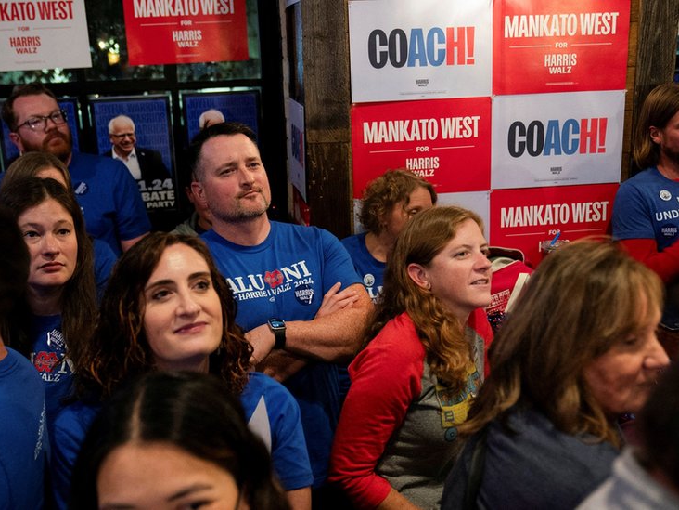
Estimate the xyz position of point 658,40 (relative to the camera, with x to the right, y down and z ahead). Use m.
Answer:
(1.68, -1.13, 3.83)

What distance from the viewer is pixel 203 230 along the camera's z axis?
3812 mm

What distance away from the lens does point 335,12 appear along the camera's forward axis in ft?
11.4

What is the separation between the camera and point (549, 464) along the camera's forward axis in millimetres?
1357

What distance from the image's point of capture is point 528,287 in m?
1.57

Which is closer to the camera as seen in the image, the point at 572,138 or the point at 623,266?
the point at 623,266

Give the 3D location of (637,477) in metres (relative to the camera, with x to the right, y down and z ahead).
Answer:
(0.33, 0.25, 0.81)

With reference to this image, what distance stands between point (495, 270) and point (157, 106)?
239 cm

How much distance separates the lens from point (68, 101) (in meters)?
4.37

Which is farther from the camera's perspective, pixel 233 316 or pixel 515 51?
pixel 515 51

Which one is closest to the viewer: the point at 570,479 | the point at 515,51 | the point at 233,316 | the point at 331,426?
the point at 570,479

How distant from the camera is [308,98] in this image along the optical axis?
357cm

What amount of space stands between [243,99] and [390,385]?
115 inches

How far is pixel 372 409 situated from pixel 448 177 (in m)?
2.00

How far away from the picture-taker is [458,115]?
3.73m

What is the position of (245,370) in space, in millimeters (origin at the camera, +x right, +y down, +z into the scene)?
(-259, 316, 1977)

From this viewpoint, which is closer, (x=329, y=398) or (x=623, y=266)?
(x=623, y=266)

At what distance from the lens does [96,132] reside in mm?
4440

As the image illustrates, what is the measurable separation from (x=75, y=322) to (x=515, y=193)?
247 centimetres

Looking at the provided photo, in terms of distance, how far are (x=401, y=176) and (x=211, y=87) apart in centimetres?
169

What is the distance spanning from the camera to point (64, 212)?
2.49m

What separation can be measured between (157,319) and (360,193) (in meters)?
2.00

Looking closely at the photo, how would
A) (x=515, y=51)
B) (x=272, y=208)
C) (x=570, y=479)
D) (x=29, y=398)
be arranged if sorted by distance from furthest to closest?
1. (x=272, y=208)
2. (x=515, y=51)
3. (x=29, y=398)
4. (x=570, y=479)
